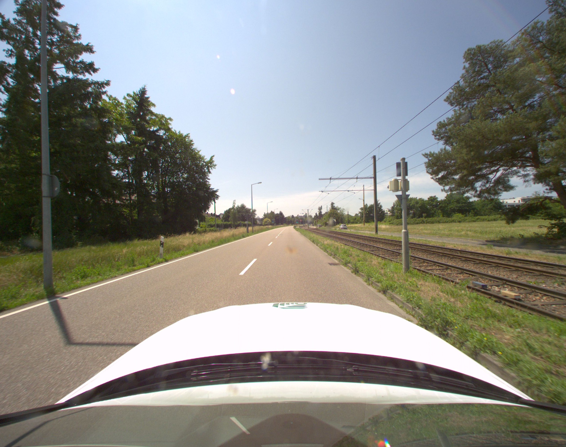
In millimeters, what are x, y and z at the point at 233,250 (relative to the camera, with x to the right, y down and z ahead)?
(-3312, 1710, 13023)

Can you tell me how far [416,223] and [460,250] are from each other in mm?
63131

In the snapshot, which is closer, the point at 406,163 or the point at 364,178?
the point at 406,163

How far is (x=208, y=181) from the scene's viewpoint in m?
36.1

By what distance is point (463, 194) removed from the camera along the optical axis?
1855 cm

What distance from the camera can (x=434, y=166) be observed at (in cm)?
1721

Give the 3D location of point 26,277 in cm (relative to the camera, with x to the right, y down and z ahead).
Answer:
(-701, 147, 571)

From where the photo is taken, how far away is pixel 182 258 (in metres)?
10.2

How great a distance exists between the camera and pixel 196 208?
32.1 metres

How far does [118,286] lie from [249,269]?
3.64 metres

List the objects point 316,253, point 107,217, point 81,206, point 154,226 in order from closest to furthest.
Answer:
point 316,253, point 81,206, point 107,217, point 154,226

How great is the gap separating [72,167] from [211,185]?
774 inches

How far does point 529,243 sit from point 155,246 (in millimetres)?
24784

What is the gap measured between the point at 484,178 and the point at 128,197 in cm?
3808

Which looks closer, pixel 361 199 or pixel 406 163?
pixel 406 163

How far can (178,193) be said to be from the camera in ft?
103

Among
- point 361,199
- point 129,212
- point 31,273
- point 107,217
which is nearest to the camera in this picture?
point 31,273

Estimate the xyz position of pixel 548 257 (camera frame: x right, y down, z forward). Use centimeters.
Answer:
(1106, 147, 895)

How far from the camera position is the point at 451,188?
64.4ft

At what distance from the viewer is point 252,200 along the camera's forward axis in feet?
117

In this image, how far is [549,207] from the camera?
56.0 ft

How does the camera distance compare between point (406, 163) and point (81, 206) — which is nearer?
point (406, 163)

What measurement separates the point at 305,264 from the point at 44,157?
26.4 feet
